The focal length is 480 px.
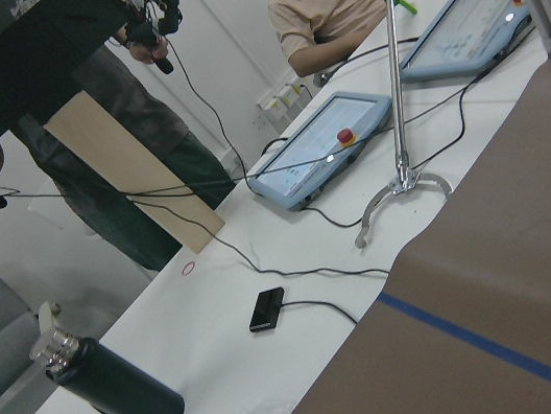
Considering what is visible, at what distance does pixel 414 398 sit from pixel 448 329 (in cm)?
6.1

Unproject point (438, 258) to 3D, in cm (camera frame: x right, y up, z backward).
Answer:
(14.9, -4.7, -44.0)

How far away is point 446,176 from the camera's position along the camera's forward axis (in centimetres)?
58.1

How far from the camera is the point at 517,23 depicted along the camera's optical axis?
732mm

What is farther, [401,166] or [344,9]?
[344,9]

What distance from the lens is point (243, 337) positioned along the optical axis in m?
0.706

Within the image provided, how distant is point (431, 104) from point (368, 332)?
1.536ft

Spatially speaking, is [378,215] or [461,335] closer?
[461,335]

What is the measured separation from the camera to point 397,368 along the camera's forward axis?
40.0 centimetres

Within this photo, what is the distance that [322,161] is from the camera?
0.837 meters

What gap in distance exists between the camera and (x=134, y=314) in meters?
0.936

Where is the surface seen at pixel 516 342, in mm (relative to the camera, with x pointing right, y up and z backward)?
(176, -99, -355)

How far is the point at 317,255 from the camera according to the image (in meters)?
0.738

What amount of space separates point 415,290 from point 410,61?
55.0 centimetres

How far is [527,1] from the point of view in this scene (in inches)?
19.41

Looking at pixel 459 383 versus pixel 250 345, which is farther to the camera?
pixel 250 345

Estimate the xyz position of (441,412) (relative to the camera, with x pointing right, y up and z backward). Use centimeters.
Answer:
(12.2, -15.0, -35.7)

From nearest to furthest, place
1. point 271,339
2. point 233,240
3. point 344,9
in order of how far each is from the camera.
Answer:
1. point 271,339
2. point 233,240
3. point 344,9

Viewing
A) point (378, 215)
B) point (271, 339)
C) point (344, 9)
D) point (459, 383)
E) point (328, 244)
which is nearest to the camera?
point (459, 383)

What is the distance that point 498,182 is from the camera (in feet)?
1.476

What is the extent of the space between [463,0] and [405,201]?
456 millimetres

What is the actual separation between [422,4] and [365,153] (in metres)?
0.365

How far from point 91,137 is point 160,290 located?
0.312 m
